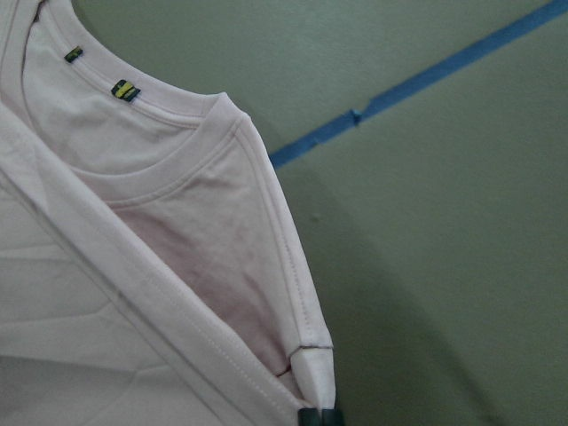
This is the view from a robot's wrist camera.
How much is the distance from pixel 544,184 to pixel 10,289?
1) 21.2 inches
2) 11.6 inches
2
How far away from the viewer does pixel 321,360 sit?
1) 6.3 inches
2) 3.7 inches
1
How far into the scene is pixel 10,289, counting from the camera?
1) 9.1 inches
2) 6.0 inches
1
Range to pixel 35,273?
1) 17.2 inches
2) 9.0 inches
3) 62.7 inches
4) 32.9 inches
2
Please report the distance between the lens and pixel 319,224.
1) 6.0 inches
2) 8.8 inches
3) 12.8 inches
2
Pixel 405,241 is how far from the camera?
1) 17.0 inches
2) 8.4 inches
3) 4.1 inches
2
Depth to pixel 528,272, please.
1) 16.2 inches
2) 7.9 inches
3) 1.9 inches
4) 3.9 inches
2
